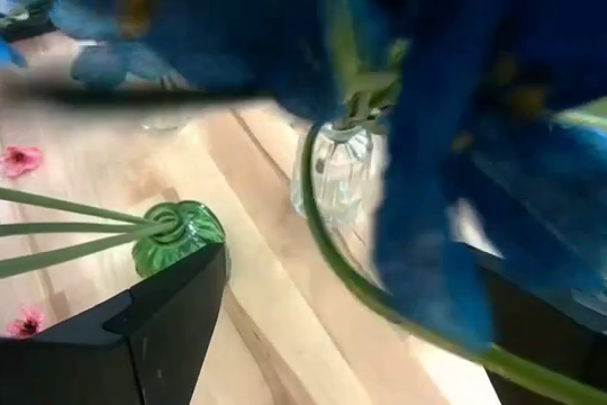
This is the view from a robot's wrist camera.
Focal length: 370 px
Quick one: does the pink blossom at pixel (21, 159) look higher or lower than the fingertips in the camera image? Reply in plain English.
In the camera image, the pink blossom at pixel (21, 159) appears higher than the fingertips.

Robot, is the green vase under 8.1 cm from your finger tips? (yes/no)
No

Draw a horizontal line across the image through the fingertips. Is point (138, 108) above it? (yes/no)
Yes.

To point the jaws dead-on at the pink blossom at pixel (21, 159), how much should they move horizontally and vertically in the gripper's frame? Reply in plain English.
Shift 28.3 cm left and 3.0 cm down.

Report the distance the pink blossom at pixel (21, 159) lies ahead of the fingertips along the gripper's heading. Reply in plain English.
Something like 23.8 cm.

